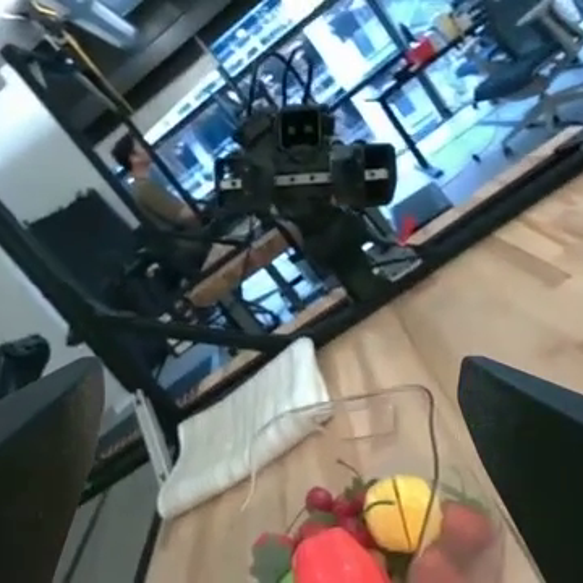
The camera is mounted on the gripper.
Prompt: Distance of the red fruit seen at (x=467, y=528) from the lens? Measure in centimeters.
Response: 33.5 centimeters

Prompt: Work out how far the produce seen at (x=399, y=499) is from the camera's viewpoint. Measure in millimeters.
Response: 332 millimeters

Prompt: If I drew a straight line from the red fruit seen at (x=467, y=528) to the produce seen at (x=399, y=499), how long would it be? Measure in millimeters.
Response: 49 millimeters

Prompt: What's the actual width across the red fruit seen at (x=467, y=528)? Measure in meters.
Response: 0.035 meters

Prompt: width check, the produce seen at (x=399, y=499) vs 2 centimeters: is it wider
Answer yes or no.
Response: Yes

